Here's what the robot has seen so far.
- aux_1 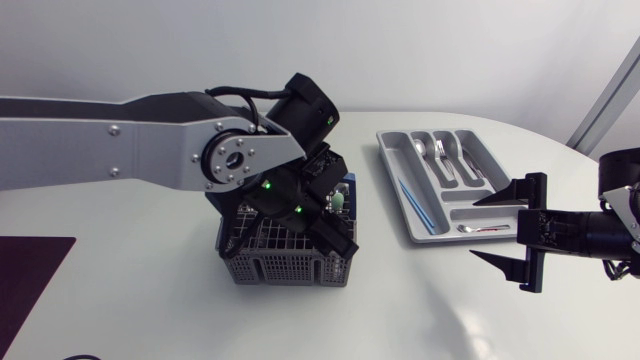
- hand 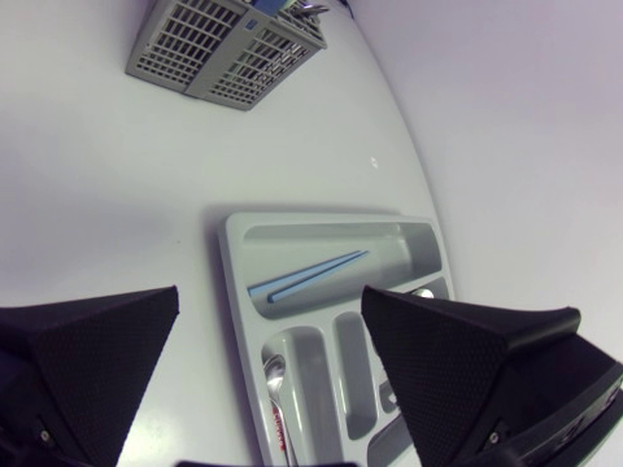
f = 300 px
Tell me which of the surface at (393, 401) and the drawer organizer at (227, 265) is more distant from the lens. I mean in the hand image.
the surface at (393, 401)
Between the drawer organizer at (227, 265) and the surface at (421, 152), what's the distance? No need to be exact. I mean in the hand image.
approximately 0.66 m
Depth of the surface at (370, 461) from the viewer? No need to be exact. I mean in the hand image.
approximately 0.24 m
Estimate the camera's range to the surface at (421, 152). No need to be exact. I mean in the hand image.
approximately 0.71 m
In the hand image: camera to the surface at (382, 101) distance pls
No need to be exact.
approximately 0.65 m
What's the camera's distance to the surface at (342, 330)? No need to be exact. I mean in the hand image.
approximately 0.27 m
